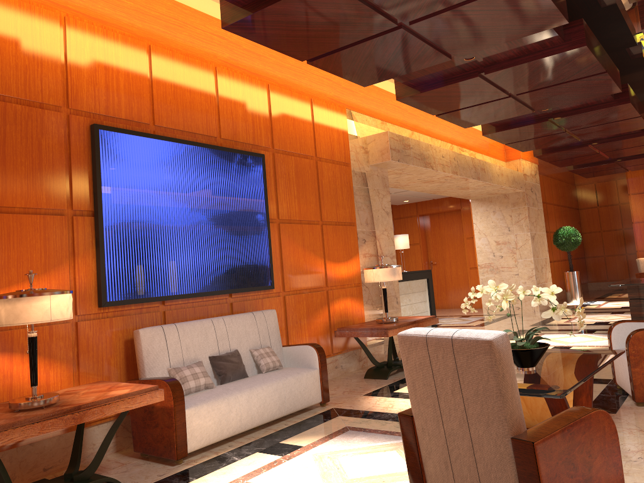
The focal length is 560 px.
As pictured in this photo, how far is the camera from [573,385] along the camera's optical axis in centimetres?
317

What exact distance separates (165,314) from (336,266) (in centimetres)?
264

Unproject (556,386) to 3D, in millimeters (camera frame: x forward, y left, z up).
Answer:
(3193, -1342, -958)

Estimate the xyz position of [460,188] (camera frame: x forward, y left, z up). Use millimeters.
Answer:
(11349, -2824, 615)

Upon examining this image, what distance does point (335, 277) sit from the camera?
22.6ft

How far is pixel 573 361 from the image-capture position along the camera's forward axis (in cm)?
389

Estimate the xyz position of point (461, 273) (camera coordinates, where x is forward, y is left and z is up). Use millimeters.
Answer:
(15299, -3842, -1484)

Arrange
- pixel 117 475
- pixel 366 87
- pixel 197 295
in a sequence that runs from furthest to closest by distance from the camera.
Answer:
pixel 366 87 > pixel 197 295 > pixel 117 475

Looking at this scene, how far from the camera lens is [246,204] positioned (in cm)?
571

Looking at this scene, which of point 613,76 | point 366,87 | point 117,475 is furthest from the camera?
point 366,87

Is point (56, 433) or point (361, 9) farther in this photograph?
point (361, 9)

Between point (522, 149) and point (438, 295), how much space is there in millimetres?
6216

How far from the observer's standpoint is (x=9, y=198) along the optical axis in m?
3.89

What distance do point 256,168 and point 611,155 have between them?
9.40 m

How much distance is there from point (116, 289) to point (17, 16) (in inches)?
85.2

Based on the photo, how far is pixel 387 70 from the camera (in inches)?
228

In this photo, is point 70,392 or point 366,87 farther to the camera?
point 366,87

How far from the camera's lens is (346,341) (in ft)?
22.6

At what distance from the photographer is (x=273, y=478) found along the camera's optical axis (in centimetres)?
348

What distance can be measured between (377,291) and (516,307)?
630cm

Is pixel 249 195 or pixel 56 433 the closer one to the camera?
pixel 56 433

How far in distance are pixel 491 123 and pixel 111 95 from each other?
608 centimetres

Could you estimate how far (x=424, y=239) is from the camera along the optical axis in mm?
15834
